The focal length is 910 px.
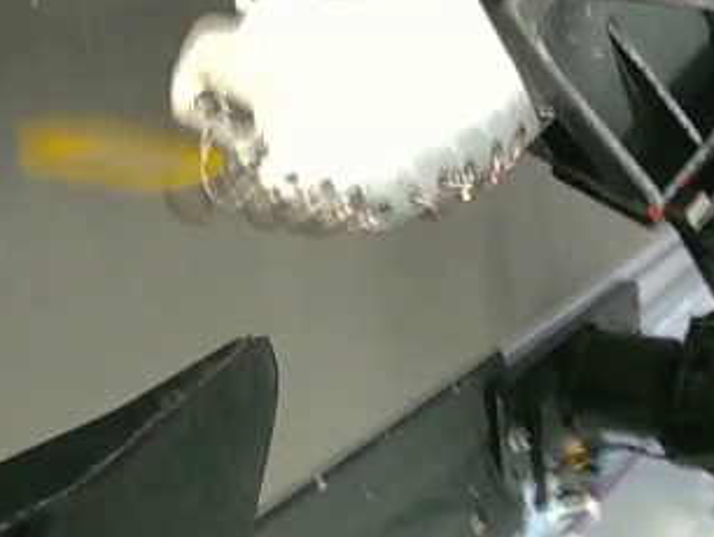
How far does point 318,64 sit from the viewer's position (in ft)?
0.64

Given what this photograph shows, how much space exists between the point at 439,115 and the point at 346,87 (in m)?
0.03

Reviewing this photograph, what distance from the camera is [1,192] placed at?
0.26 meters

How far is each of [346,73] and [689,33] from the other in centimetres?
10.8

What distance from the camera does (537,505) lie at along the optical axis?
52.9cm

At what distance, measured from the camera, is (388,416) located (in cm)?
41.2

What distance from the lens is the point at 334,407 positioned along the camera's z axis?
1.254ft

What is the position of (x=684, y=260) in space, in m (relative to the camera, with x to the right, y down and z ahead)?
(0.263, -0.006, 0.706)

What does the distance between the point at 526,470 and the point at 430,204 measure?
0.32 m

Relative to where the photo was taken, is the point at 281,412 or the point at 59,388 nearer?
the point at 59,388

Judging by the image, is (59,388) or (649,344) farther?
(649,344)

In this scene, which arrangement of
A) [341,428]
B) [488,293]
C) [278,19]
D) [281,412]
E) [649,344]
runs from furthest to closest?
1. [649,344]
2. [488,293]
3. [341,428]
4. [281,412]
5. [278,19]

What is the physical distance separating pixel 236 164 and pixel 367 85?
35 mm

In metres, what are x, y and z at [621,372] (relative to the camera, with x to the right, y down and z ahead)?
(0.150, 0.059, 0.505)

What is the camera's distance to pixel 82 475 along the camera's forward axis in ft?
0.31

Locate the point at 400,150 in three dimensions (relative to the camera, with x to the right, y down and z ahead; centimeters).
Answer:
(1.0, -2.8, 21.6)

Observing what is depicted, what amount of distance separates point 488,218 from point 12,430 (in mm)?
263

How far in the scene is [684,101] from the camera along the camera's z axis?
9.97 inches

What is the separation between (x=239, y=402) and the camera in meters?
0.14

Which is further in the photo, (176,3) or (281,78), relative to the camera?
(176,3)

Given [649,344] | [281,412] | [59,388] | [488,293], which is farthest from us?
[649,344]

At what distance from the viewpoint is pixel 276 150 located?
19.6cm
